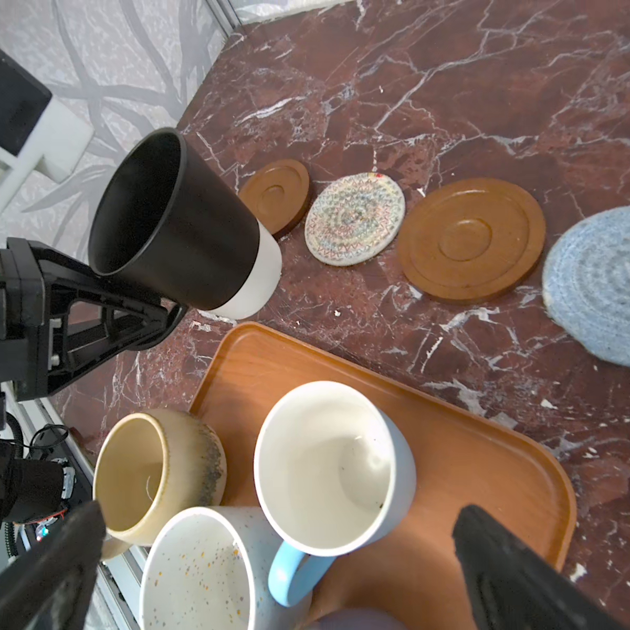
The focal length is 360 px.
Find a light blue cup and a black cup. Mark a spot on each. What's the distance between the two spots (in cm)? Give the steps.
Light blue cup: pixel (327, 469), depth ≈ 27.0 cm
Black cup: pixel (175, 229), depth ≈ 18.2 cm
Offset across the image ≈ 17.6 cm
Depth offset = 27.0 - 18.2 = 8.8 cm
Distance = √(offset across the image² + depth offset²) = √(17.6² + 8.8²) = 19.7 cm
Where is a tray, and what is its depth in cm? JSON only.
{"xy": [464, 447], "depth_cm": 25.0}
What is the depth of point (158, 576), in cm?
24.0
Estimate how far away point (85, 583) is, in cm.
8.6
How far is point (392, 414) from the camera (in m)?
0.28
